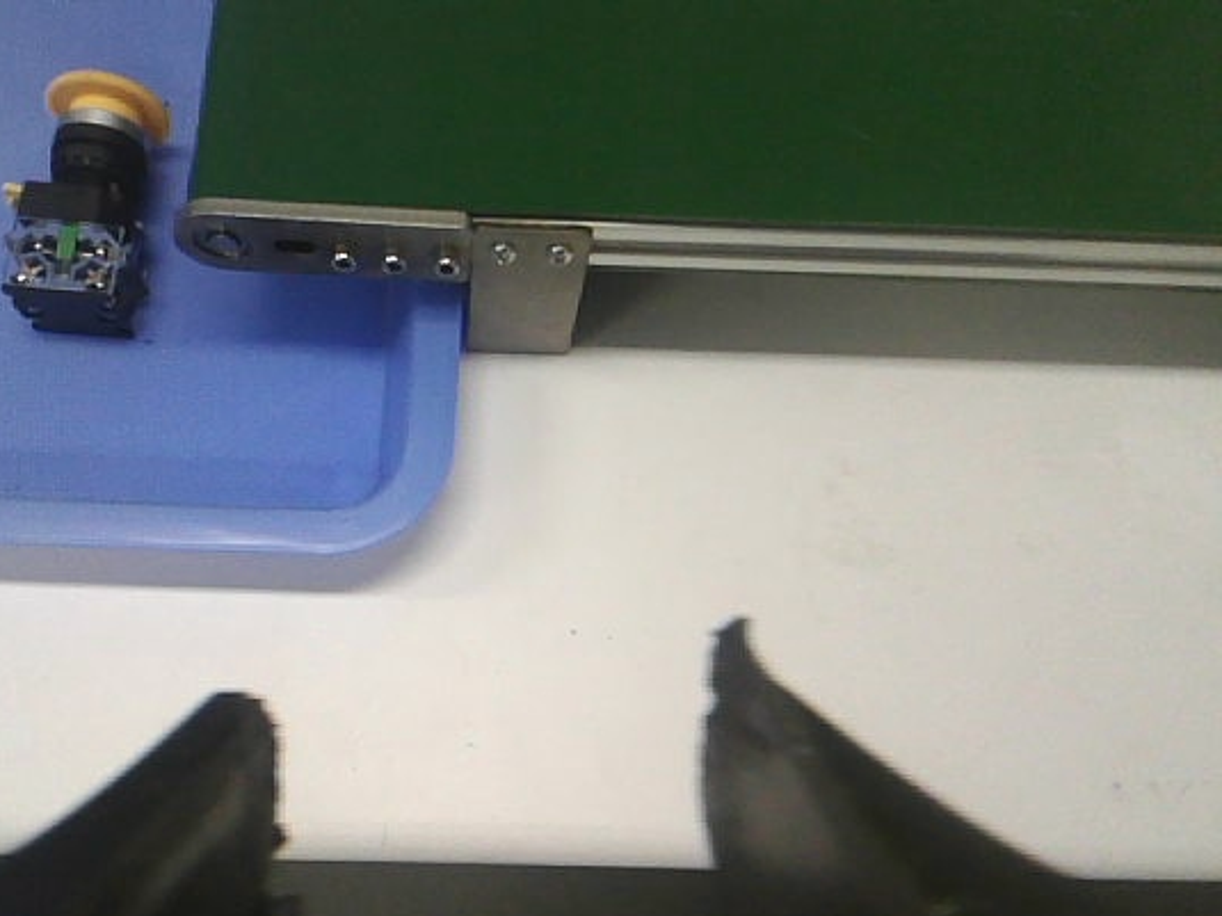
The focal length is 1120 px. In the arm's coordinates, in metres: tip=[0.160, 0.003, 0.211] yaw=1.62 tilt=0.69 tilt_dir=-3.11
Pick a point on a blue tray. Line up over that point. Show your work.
Blue tray: at (275, 412)
Where the gripper would land: (454, 864)
Error right in the image ≈ -0.061 m
Error up in the image ≈ 0.132 m
Image right, in the arm's axes = (cos(yaw), sin(yaw)) = (cos(1.62), sin(1.62)) = (-0.049, 0.999)
Image up, in the arm's axes = (-sin(yaw), cos(yaw)) = (-0.999, -0.049)
Move = error right × image right + error up × image up = -0.061 × (-0.049, 0.999) + 0.132 × (-0.999, -0.049) = (-0.129, -0.067) m
New position = tip + move = (0.160, 0.003) + (-0.129, -0.067) = (0.031, -0.064) m
Distance to move = √((-0.129)² + (-0.067)²) = 0.145 m
Lined up to begin with (within 0.02 m)? 0.145 ≥ 0.02, so no
